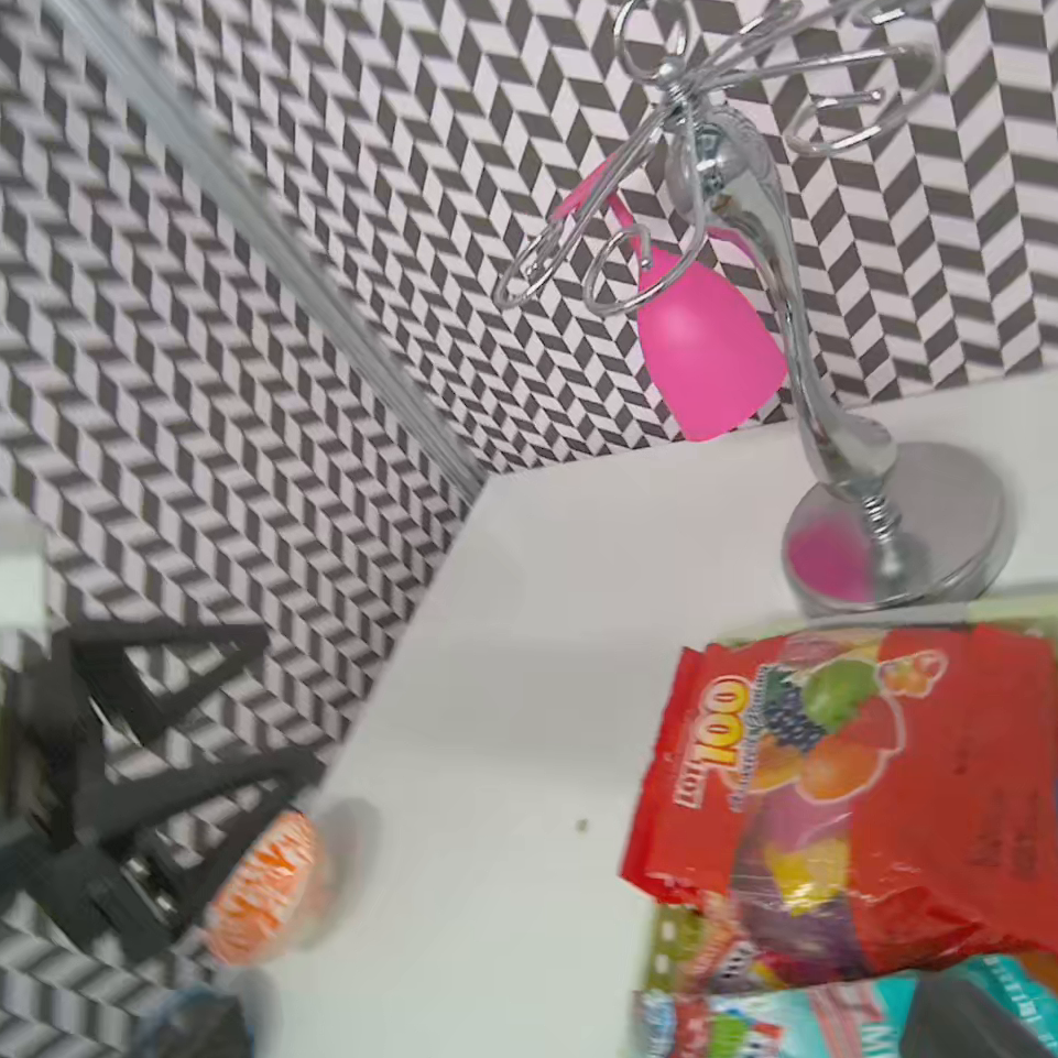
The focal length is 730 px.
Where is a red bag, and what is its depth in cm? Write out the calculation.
Location: (844, 808)
Endpoints: (833, 630), (859, 977)
Size in the image = sqrt((859 - 833)^2 + (977 - 630)^2) = 348 px
True size ≈ 14.5 cm
Distance from the camera = focal length * true size / size in the image = 730 * 14.5 / 348 = 30.4 cm
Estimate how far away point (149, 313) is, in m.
0.685
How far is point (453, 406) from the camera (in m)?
0.808
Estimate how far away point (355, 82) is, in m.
0.572
